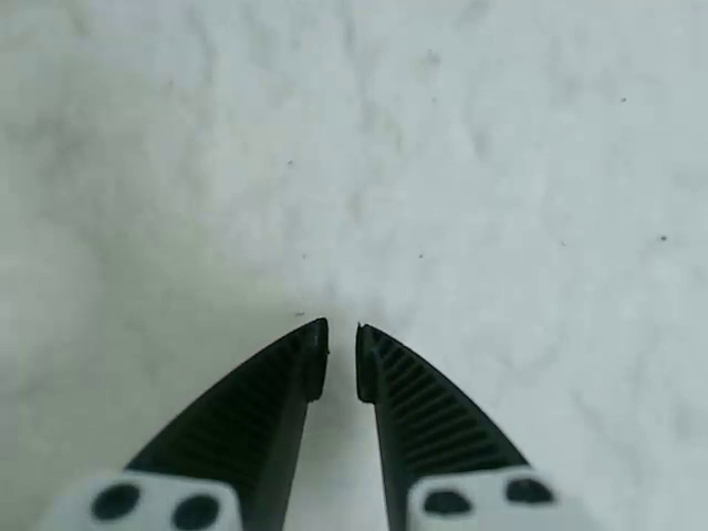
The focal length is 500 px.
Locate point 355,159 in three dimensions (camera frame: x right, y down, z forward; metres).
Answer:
(-0.003, -0.033, 0.153)

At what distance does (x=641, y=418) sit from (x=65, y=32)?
212mm

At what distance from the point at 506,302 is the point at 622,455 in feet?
0.196

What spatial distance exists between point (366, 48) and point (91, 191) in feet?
0.306

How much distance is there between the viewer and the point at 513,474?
0.078 m

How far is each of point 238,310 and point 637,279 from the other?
12.4 cm

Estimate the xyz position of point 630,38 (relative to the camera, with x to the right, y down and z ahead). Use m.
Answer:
(0.085, -0.073, 0.161)

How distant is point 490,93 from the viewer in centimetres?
15.7

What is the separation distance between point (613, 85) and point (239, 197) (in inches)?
4.84

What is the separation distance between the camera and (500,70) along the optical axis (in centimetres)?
15.8

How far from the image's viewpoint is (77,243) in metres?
0.146

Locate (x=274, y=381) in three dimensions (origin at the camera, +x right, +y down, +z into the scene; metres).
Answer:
(-0.020, 0.025, 0.109)

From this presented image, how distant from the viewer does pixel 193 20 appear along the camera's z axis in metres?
0.151

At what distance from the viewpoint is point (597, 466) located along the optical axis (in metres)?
0.155

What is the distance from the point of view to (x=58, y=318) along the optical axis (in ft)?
0.472

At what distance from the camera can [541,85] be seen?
15.8 cm

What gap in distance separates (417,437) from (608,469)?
95mm

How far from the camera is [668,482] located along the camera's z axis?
15.6 centimetres
